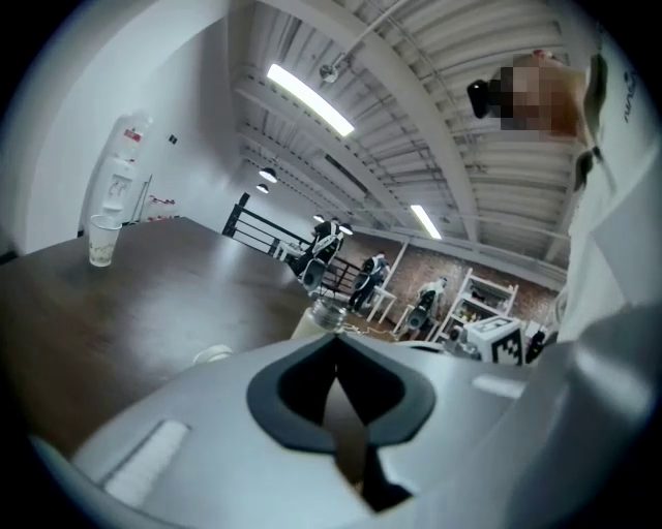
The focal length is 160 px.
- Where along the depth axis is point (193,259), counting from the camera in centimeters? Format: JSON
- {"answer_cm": 44}
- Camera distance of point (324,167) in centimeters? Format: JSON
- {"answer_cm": 331}
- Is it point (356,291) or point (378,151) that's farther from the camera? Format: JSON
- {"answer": "point (356,291)"}
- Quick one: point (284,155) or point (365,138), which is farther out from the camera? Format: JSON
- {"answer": "point (284,155)"}
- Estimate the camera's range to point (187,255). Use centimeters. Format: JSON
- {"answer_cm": 43}
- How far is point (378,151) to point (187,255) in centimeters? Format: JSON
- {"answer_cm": 306}
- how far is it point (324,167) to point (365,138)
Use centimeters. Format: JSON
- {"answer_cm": 131}
